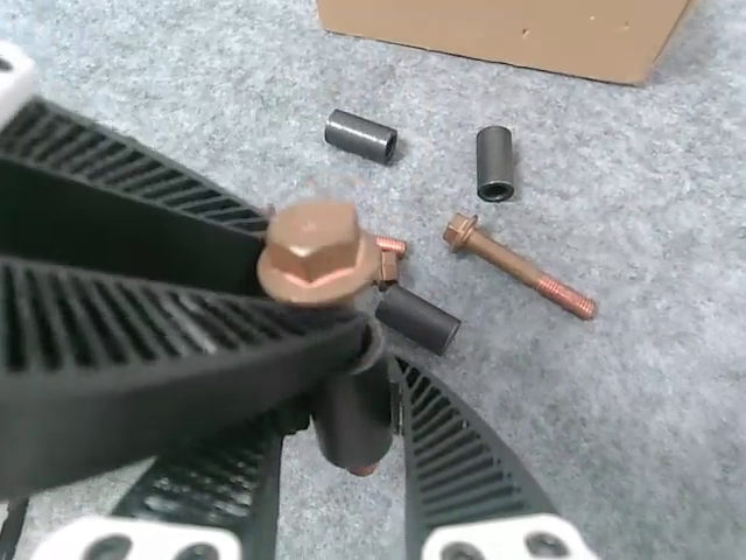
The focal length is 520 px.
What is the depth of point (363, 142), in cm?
26.4
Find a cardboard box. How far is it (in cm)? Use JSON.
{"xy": [599, 40], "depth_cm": 26.8}
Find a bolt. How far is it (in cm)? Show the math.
Location: (462, 233)
Edges: (449, 225), (596, 304)
Apparent span = sqrt((596 - 449)^2 + (304 - 225)^2) = 167 px
Physical span ≈ 7.4 cm
Distance from the camera = focal length * physical span / apparent span = 520 * 7.4 / 167 = 23.0 cm
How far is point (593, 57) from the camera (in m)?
0.278
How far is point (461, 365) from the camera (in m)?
0.231
